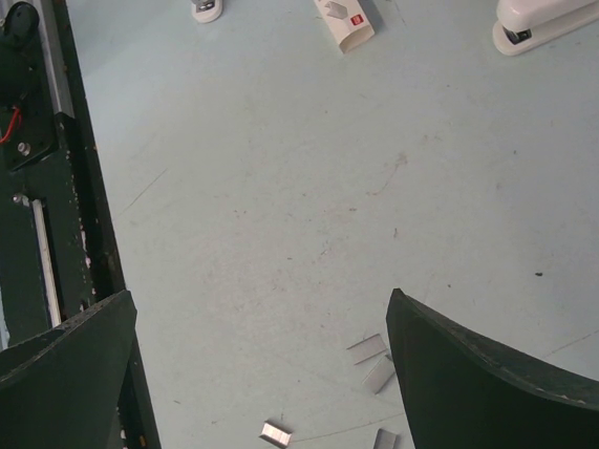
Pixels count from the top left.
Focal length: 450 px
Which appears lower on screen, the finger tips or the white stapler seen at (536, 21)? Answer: The finger tips.
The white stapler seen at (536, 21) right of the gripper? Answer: Yes.
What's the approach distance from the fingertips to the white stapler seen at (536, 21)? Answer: 21.5 centimetres.
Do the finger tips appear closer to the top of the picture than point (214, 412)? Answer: Yes.
